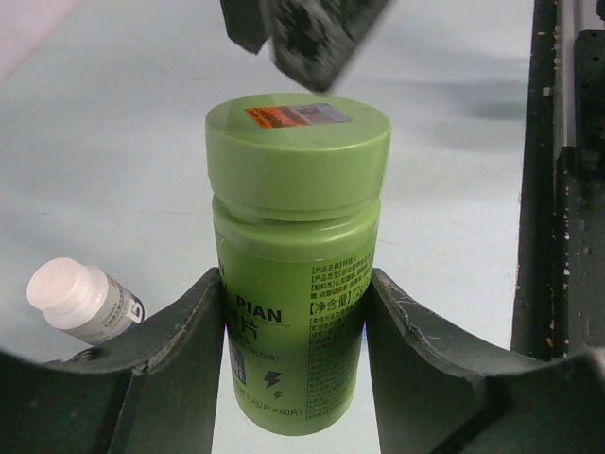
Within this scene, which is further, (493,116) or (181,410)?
(493,116)

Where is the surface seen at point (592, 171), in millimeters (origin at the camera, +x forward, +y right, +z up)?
(346, 250, 48)

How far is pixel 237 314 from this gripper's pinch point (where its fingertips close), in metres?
0.033

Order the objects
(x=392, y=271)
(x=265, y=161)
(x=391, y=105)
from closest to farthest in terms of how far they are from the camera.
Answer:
(x=265, y=161)
(x=392, y=271)
(x=391, y=105)

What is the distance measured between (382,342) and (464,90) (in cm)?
39.6

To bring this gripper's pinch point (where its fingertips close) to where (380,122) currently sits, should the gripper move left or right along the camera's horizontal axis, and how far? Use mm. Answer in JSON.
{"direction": "right", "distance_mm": 21}

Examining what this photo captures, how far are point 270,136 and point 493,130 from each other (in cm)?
37.1

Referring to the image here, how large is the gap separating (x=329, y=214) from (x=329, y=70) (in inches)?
1.44

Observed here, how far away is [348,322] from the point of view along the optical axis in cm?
12.4

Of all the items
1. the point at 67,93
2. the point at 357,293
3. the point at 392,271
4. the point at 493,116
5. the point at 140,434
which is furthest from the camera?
the point at 67,93

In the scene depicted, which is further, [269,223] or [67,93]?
[67,93]

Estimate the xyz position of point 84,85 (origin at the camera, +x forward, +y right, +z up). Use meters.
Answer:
(0.561, -0.301, 0.195)

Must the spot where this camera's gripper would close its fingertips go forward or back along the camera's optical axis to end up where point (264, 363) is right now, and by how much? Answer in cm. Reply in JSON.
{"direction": "back", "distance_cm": 2.2}

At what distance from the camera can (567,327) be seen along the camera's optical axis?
28.9 centimetres

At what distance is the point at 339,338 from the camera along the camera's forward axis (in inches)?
4.93

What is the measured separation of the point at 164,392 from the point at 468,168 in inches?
14.47

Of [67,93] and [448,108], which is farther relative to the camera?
[67,93]

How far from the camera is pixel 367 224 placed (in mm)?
111

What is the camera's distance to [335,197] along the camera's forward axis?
0.098 metres

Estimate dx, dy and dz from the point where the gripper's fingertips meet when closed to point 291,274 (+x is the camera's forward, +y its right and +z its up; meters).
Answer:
(-0.041, -0.002, 0.007)

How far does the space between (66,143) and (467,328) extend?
0.491 m

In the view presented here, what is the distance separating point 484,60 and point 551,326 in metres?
0.307

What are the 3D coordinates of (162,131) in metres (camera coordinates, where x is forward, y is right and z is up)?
(0.479, -0.165, 0.112)

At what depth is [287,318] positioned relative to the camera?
0.116 m

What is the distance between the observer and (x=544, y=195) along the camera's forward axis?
14.37 inches

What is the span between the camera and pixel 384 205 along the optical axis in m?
0.373

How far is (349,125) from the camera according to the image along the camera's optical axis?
0.104 meters
